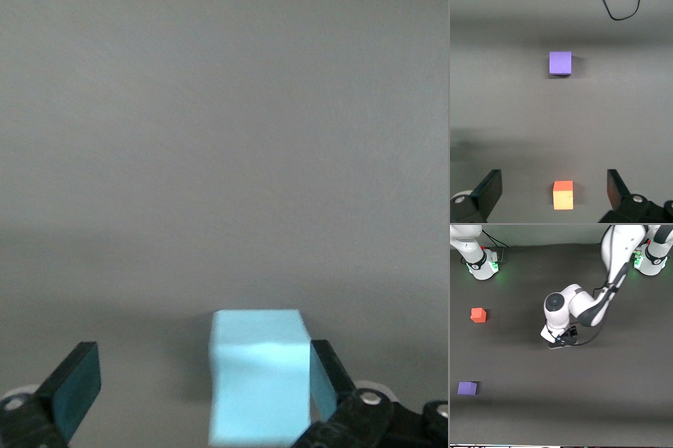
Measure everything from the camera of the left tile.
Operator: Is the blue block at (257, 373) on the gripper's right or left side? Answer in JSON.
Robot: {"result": "right"}
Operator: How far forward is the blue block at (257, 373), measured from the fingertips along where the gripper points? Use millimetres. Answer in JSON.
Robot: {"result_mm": 46}
